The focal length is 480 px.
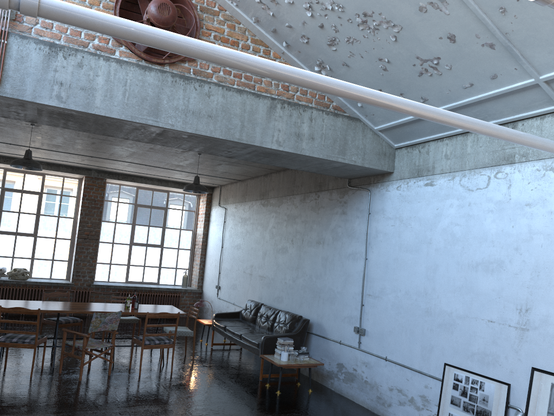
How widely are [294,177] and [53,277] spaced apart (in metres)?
7.76

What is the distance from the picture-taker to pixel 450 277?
5.82 m

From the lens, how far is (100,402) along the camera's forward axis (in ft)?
20.2

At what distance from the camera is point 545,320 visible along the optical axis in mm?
4687

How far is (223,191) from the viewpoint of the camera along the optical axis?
44.7ft

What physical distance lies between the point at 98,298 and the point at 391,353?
904 centimetres

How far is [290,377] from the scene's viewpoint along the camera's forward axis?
27.0 ft

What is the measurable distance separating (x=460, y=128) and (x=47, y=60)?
4174mm

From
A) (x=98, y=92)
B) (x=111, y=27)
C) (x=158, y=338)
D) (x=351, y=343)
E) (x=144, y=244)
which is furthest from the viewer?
(x=144, y=244)

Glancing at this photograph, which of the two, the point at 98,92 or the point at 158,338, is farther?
the point at 158,338

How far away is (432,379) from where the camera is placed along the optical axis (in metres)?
5.88

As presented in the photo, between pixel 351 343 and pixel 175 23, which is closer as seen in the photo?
pixel 175 23

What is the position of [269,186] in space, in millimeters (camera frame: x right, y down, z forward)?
(-178, -484, 10863)

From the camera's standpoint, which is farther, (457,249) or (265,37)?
(265,37)

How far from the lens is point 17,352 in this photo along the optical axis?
8295mm

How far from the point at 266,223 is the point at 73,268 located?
568cm

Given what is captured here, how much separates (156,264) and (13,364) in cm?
697

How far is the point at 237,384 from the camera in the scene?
7.55m

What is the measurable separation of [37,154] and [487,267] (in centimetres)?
1015

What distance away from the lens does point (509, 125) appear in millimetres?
5333

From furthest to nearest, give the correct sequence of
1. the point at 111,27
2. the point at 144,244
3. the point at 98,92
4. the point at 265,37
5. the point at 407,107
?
the point at 144,244
the point at 265,37
the point at 98,92
the point at 407,107
the point at 111,27

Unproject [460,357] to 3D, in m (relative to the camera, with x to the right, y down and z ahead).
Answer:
(2.12, 1.73, 5.55)

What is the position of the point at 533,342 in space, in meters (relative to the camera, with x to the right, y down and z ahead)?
(2.55, 1.34, 4.77)
